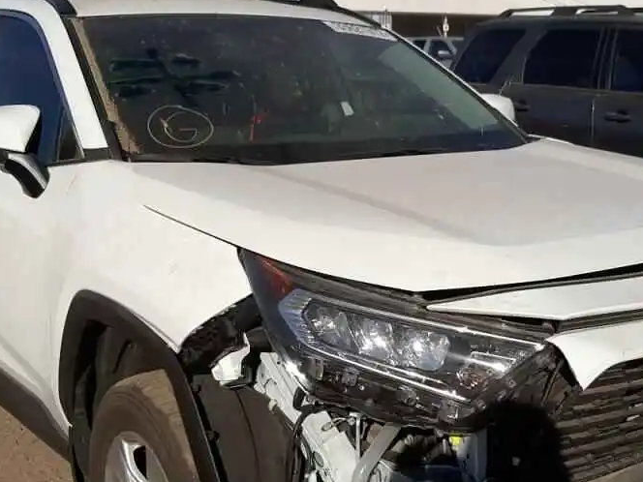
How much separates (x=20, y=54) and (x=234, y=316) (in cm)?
189

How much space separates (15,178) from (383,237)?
163 centimetres

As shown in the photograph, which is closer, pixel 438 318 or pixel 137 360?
pixel 438 318

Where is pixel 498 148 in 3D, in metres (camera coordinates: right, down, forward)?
(0.62, -0.33, 3.66)

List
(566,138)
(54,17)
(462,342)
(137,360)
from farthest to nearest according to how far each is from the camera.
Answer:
(566,138) > (54,17) > (137,360) > (462,342)

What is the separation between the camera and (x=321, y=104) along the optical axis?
12.3ft

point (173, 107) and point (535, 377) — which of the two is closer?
point (535, 377)

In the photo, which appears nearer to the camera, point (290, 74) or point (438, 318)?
point (438, 318)

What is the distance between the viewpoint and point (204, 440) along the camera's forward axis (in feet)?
8.27

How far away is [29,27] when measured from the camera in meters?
3.89

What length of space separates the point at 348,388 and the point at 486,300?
0.37 metres

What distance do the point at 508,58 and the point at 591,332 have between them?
6.57 meters

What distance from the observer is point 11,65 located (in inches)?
157

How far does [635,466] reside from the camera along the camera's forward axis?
2672 mm

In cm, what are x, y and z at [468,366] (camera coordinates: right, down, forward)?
(33, 28, 232)

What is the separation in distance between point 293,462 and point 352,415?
0.24m

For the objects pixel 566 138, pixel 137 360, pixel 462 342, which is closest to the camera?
pixel 462 342

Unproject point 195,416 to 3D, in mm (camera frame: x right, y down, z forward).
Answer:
(-306, 428, 2551)

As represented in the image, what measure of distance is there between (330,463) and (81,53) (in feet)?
5.76

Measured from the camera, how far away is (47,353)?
3368mm

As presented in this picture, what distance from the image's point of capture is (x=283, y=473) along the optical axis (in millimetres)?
2507

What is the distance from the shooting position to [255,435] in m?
2.54

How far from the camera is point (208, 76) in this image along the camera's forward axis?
3.63 m
